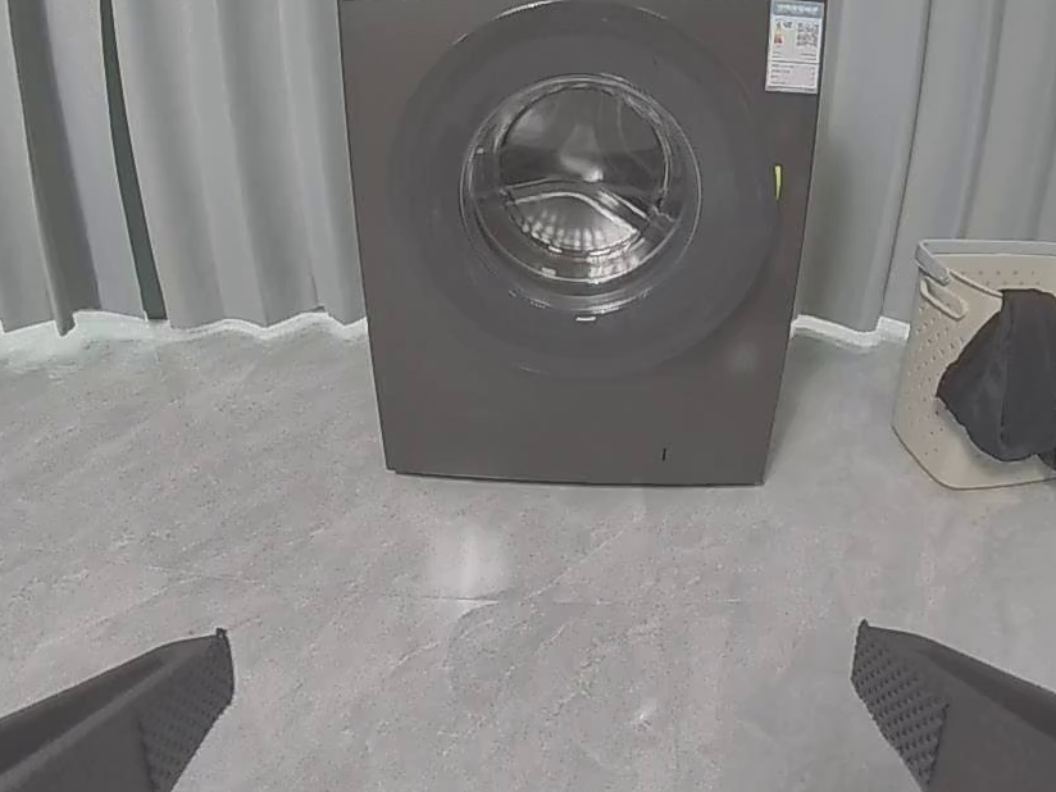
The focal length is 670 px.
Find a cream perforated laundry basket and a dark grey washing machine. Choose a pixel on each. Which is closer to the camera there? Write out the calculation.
Cream perforated laundry basket: at (960, 278), depth ≈ 88.5 cm
Dark grey washing machine: at (576, 73), depth ≈ 76.4 cm
Depths: 76.4 < 88.5
Answer: dark grey washing machine
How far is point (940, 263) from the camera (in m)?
0.93
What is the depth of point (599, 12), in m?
0.74
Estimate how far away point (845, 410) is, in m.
1.20
